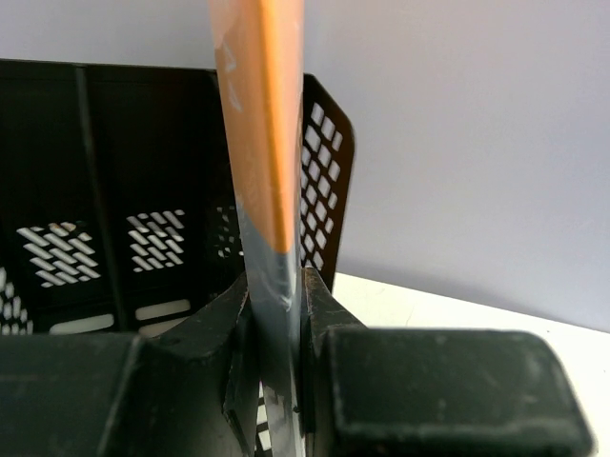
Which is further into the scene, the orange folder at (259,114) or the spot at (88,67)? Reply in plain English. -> The spot at (88,67) is the more distant one.
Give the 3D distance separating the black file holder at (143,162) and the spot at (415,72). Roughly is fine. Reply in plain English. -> Roughly 244 millimetres in a straight line.
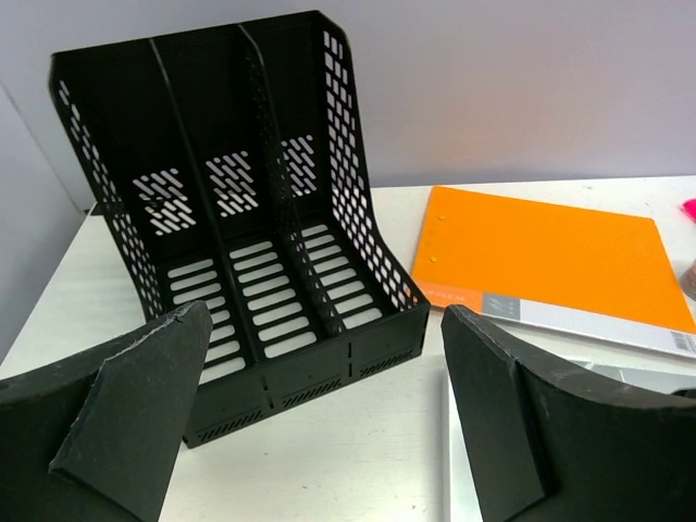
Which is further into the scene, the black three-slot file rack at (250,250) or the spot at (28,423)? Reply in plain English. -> The black three-slot file rack at (250,250) is the more distant one.
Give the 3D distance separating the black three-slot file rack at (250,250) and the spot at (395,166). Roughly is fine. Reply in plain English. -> Roughly 256 millimetres in a straight line.
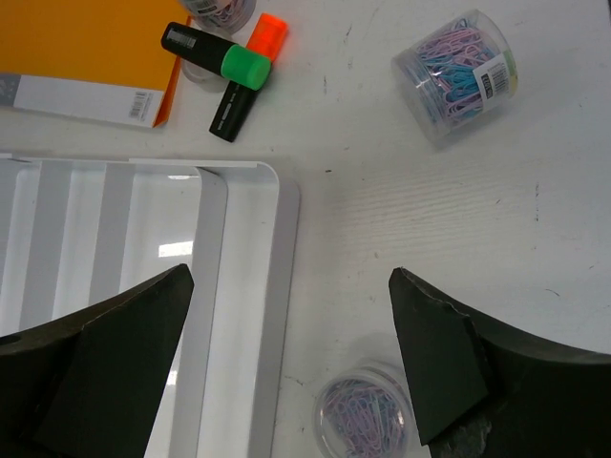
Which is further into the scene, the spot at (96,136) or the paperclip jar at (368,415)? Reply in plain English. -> The spot at (96,136) is the more distant one.
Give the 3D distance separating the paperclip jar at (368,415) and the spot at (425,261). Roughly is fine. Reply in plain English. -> Roughly 107 millimetres in a straight line.
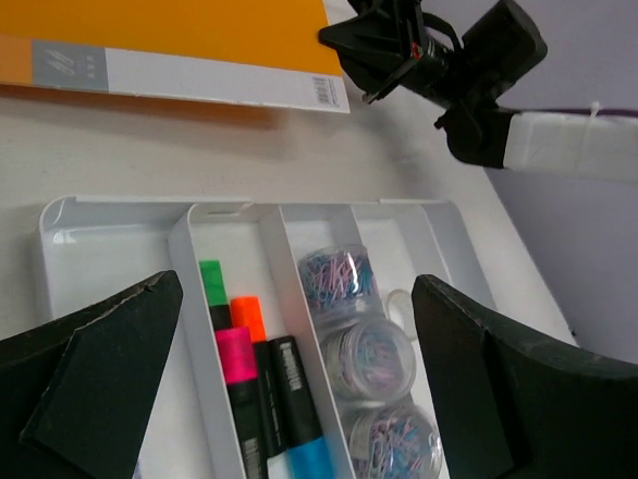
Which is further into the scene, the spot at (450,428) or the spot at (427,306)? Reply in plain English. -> The spot at (427,306) is the more distant one.
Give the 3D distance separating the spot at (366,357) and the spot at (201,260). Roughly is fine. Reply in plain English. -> Roughly 136 millimetres in a straight line.
